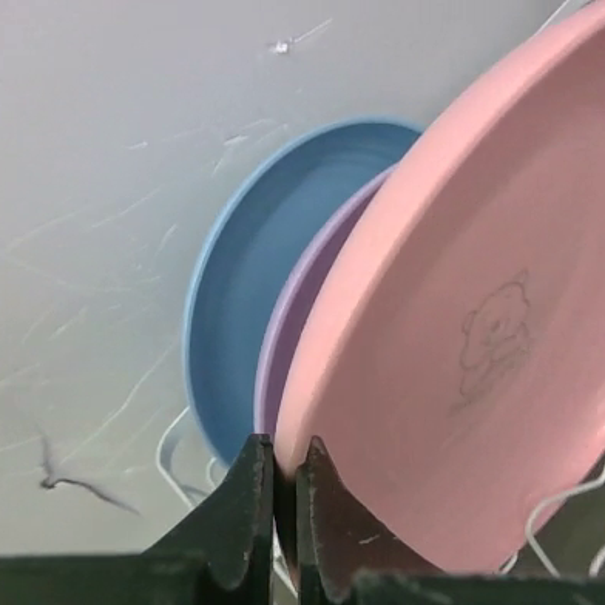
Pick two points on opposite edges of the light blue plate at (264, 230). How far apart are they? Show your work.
Real size ≈ 14.4 cm
Edge pixels: (190, 403), (349, 121)
Size in pixels = √((349 − 190)² + (403 − 121)²) = 324 px
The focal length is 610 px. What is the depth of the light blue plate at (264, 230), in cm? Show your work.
Depth = focal length × real size / size in pixels = 610 × 14.4 / 324 = 27.1 cm
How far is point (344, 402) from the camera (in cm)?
14.2
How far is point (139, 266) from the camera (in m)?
0.32
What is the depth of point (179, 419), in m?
0.34
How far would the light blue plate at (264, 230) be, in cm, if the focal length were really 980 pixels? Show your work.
Depth = focal length × real size / size in pixels = 980 × 14.4 / 324 = 43.6 cm
